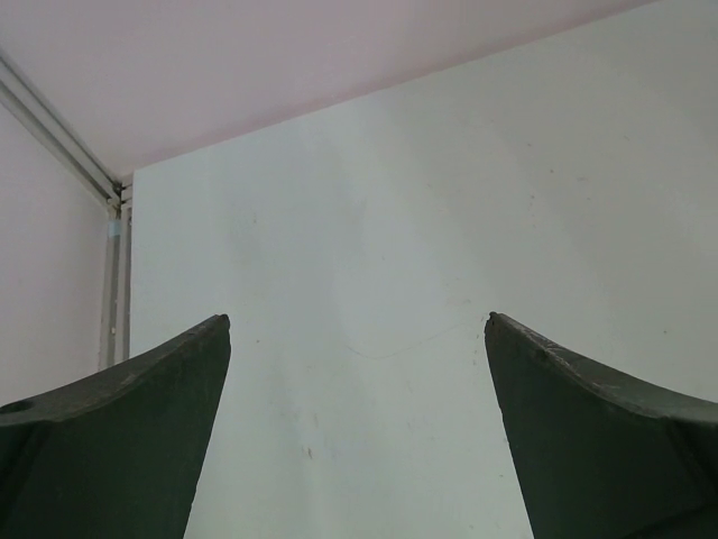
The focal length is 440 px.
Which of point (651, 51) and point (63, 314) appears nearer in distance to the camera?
point (63, 314)

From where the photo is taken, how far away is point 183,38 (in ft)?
1.736

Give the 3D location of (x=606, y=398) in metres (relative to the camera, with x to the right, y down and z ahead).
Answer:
(0.043, 0.022, 0.078)

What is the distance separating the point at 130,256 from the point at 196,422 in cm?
51.5

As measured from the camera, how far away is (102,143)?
0.607 m

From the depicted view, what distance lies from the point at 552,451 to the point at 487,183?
0.459 meters

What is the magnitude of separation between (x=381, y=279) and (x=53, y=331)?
1.174ft

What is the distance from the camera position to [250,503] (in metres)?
0.376

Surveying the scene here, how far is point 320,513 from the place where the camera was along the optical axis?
1.191 feet

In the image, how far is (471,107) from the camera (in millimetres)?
592

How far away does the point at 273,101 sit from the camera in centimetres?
62.4

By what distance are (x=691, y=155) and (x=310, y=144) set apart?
18.20 inches

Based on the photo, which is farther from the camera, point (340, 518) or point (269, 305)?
point (269, 305)

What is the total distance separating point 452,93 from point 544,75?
0.420ft

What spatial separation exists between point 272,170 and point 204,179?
3.79 inches

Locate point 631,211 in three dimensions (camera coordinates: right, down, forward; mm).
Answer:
(290, -66, 469)

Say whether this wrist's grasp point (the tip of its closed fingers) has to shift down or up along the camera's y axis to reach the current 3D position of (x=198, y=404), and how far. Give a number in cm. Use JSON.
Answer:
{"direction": "down", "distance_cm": 1.9}

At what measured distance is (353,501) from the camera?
1.195 feet

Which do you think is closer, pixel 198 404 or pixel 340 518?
pixel 198 404

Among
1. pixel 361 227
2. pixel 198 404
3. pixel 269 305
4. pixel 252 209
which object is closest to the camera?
pixel 198 404

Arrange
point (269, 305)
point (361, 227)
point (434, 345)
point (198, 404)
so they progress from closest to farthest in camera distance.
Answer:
point (198, 404)
point (434, 345)
point (269, 305)
point (361, 227)

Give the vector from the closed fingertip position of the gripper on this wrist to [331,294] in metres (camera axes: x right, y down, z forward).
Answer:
(-0.032, 0.006, 0.323)

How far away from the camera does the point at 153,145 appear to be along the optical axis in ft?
2.064

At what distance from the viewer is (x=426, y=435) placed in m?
0.382

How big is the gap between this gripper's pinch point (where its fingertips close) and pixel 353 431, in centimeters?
27.5

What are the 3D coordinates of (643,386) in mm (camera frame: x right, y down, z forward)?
(55, 22, 85)

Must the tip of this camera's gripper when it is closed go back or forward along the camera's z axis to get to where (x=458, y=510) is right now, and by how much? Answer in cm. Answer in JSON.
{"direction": "forward", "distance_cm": 20.0}
